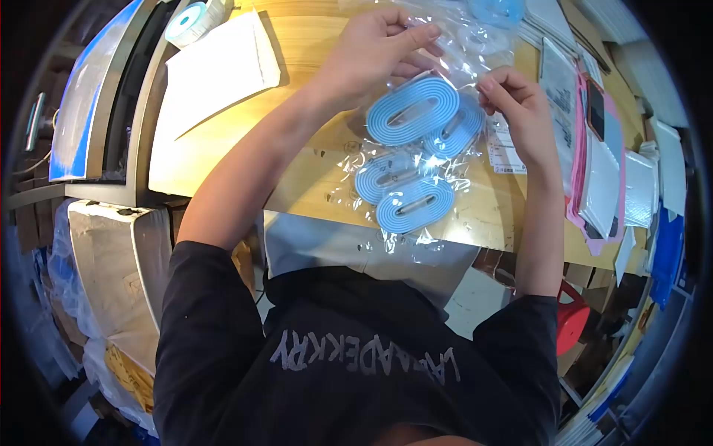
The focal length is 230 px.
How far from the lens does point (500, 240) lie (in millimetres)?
300

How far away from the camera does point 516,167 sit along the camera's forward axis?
280 millimetres

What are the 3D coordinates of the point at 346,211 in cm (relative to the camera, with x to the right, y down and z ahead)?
(-1.0, -1.8, 29.1)

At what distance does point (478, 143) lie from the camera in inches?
10.91

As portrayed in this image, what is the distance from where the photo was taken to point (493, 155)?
10.87 inches

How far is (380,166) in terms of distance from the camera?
0.854 ft

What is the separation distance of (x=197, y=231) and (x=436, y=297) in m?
0.453

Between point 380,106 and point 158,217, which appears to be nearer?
point 380,106

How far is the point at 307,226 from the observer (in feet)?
1.419

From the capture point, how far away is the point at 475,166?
28.0 centimetres

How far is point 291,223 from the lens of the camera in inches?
17.06

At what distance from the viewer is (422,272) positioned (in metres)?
0.438

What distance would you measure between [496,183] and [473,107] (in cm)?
11.4

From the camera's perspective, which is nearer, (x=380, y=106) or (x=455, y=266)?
(x=380, y=106)

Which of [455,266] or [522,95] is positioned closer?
[522,95]

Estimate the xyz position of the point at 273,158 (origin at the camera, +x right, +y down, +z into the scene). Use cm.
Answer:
(-7.8, -6.4, 20.4)

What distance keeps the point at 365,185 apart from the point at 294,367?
0.218 metres

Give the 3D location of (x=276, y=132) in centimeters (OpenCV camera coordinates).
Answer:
(-7.1, -8.4, 18.7)

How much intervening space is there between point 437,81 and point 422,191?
13.2 centimetres

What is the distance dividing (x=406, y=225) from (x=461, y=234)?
0.088m

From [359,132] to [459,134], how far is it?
0.126 metres
